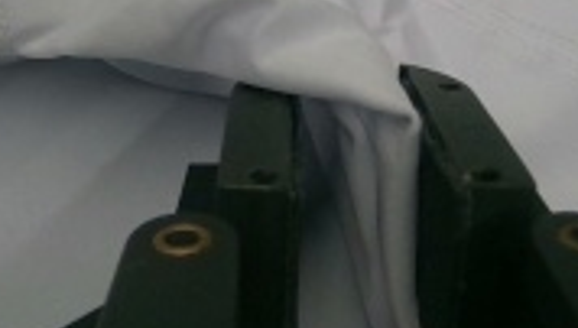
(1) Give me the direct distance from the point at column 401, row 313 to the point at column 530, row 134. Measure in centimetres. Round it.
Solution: 5 centimetres
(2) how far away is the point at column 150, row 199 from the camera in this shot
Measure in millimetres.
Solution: 103 millimetres
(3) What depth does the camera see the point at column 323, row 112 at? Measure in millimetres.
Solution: 97 millimetres
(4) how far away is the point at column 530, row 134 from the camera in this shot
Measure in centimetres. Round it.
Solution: 12 centimetres
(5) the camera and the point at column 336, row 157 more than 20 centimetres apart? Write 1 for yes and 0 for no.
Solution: 0
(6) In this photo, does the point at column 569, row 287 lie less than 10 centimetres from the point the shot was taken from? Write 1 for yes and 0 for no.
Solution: 1
